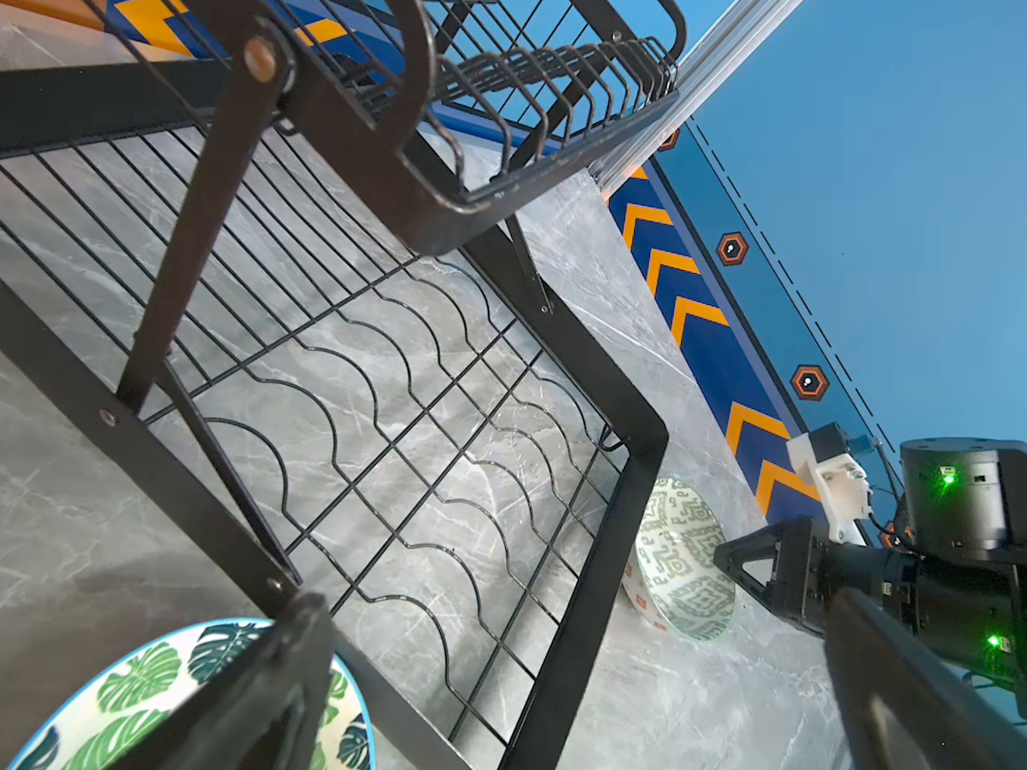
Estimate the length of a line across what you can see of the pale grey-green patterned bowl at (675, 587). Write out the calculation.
True size ≈ 10.6 cm
Opposite edges: (665, 631), (707, 507)
Size in the image = √((707 - 665)² + (631 - 507)²) = 131 px
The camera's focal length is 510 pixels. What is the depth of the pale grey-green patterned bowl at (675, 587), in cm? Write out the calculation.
Distance = focal length · true size / size in the image = 510 · 10.6 / 131 = 41.3 cm
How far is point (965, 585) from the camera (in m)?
0.30
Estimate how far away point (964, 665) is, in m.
0.30
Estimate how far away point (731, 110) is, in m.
0.71
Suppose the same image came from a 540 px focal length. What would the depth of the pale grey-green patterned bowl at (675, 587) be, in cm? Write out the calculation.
Distance = focal length · true size / size in the image = 540 · 10.6 / 131 = 43.7 cm
